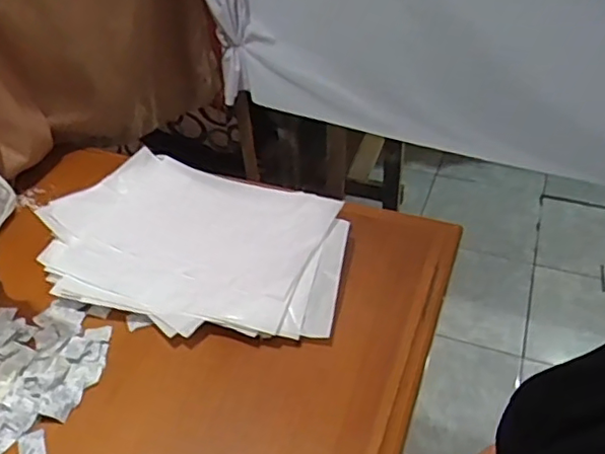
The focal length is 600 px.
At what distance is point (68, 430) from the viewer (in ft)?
2.317

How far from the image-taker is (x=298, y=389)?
74.8cm

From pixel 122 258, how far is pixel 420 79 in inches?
28.07

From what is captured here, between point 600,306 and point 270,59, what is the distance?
1377 mm

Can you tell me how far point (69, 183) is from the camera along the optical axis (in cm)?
111.2

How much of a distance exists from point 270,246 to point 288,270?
6.4cm

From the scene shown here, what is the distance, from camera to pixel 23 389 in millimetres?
733

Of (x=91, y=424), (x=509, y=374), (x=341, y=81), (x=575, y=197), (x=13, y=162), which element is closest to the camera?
(x=91, y=424)

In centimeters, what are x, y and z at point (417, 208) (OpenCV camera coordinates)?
(42.2, -6.9, 220.8)

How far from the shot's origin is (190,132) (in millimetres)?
2234

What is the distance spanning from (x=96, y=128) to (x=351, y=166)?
1.087m

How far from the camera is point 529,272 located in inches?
81.35

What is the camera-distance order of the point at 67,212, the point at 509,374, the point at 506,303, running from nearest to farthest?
the point at 67,212 → the point at 509,374 → the point at 506,303

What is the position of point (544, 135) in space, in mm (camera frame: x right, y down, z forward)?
(558, -212, 1389)

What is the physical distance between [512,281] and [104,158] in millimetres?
1422

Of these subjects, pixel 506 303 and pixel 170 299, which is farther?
pixel 506 303

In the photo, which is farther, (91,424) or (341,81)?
(341,81)

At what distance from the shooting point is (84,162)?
1140 mm

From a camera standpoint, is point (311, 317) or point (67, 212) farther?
point (67, 212)

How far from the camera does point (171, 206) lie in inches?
39.76

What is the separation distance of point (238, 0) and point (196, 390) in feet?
2.755

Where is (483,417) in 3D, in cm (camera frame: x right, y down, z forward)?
(48.1, 50.5, 160.0)

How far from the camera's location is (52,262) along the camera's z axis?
871mm
